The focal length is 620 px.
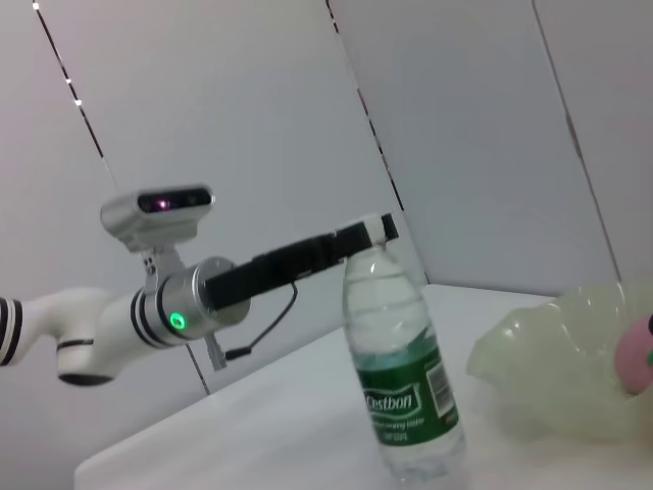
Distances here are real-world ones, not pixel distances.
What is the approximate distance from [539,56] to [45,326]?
1.816 feet

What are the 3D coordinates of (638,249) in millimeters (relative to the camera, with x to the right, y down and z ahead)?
(309, 3, 632)

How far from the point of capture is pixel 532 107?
0.679 metres

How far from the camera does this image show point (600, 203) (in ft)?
2.132

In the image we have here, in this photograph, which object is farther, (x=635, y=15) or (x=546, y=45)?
(x=546, y=45)

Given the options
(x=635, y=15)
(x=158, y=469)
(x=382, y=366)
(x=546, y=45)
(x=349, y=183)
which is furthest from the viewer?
(x=349, y=183)

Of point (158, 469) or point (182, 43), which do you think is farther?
point (182, 43)

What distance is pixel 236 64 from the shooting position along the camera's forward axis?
924mm

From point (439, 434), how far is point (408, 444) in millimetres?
22

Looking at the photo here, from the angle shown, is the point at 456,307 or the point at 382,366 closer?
the point at 382,366

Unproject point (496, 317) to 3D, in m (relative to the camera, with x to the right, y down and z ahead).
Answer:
(0.205, 0.090, 0.781)

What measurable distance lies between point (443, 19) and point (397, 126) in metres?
0.213

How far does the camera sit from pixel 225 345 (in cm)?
94.8

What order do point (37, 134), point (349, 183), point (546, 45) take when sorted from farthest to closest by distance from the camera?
point (349, 183)
point (37, 134)
point (546, 45)

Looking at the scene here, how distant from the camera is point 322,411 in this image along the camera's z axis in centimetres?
70.0

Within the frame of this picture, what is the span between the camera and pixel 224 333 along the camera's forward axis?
3.110 ft

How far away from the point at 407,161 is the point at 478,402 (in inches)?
18.34

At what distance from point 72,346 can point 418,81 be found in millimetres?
547

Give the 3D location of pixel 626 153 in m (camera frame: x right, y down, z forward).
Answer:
(0.280, -0.088, 0.594)

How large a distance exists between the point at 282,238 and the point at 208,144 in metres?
0.181

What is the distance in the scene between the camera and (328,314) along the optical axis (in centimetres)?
100.1

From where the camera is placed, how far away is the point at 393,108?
929mm

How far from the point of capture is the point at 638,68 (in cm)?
54.7
